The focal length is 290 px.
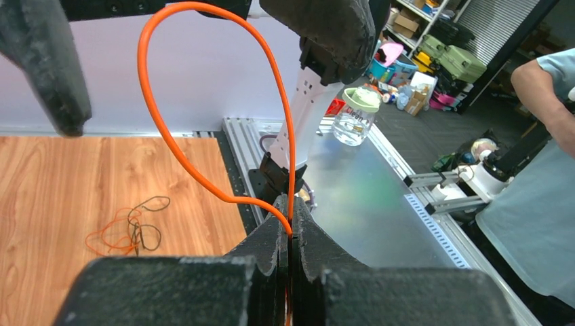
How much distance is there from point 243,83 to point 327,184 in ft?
1.158

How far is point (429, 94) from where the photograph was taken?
144.05 inches

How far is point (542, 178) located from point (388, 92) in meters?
2.824

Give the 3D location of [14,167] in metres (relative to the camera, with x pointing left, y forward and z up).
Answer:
(0.514, 0.536, -0.003)

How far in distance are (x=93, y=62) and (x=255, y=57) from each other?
35.7 centimetres

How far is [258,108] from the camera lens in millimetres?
870

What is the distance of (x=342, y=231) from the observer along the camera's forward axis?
2.260ft

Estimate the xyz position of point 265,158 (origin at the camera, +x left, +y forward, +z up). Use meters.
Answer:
(0.054, 0.576, 0.014)

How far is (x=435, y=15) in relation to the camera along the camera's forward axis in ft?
11.942

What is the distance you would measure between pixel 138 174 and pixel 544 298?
111.1 cm

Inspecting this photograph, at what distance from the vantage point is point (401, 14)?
382.7 centimetres

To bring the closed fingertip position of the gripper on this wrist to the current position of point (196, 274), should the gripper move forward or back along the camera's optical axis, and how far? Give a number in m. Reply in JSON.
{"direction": "back", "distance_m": 0.116}

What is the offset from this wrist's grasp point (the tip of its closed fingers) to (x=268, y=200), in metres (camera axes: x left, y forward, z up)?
(0.052, 0.505, -0.059)

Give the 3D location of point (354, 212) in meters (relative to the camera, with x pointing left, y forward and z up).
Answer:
(-0.157, 0.752, -0.119)

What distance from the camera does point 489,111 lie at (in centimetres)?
452.5

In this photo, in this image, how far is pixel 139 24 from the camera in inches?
23.40

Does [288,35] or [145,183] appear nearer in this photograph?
[145,183]

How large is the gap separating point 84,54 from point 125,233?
378 millimetres

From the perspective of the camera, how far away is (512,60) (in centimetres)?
401.1

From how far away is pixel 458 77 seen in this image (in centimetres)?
360.2

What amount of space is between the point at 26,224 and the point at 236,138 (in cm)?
46.5

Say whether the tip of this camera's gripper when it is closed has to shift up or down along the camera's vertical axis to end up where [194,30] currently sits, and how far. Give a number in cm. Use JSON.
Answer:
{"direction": "up", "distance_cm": 31.6}

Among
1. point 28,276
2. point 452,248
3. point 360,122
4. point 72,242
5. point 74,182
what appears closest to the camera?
point 28,276

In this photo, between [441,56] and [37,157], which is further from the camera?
[441,56]

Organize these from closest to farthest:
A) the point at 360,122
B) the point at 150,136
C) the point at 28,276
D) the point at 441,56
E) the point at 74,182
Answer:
the point at 28,276 < the point at 74,182 < the point at 150,136 < the point at 360,122 < the point at 441,56

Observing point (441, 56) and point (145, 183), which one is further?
point (441, 56)

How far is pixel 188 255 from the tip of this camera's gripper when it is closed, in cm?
45.1
